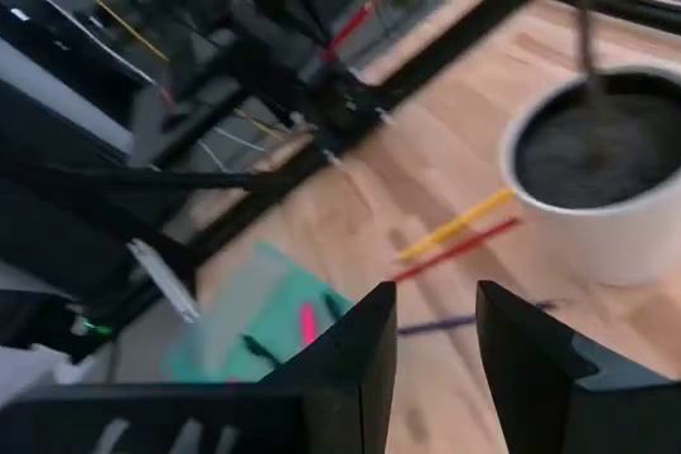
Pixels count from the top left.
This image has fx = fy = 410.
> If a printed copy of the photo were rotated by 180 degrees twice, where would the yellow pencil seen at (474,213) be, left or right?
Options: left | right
right
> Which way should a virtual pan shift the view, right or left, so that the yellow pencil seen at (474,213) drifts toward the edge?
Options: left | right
left
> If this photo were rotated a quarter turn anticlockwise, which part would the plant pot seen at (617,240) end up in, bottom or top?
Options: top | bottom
top
